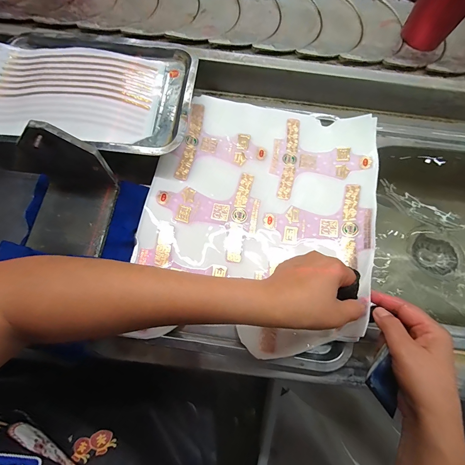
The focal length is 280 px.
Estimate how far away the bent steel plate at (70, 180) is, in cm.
35.0
